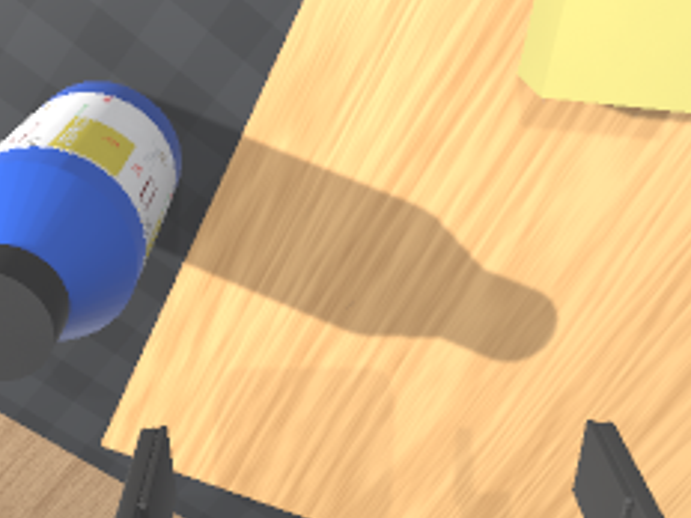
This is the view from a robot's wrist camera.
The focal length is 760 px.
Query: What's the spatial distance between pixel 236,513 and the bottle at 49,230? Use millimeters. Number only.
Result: 216
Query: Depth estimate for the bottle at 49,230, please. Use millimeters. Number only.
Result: 179
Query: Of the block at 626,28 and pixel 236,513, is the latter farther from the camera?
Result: Yes.
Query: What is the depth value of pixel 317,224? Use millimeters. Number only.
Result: 284
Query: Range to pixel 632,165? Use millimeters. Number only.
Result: 279
